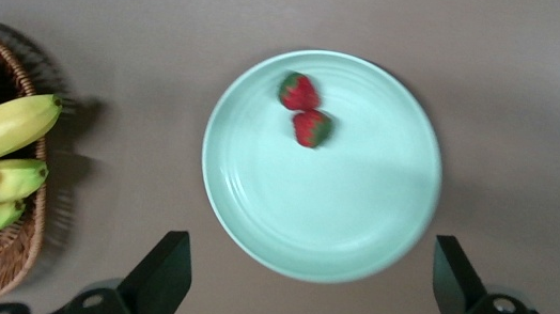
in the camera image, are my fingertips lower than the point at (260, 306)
No.
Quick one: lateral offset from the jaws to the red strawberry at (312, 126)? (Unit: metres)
Just about 0.011 m to the left.
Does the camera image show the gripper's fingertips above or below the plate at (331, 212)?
In the camera image, the gripper's fingertips are below the plate at (331, 212).
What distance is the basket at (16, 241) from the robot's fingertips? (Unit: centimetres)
About 39.7 cm straight-line.
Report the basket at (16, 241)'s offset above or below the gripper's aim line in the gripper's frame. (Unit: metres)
Go 0.096 m down.
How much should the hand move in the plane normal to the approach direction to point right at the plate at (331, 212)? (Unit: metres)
Go 0.004 m to the right and 0.052 m down.
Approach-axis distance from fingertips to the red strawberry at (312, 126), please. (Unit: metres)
About 0.171 m.
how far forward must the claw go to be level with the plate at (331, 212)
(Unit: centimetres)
19.7 cm.
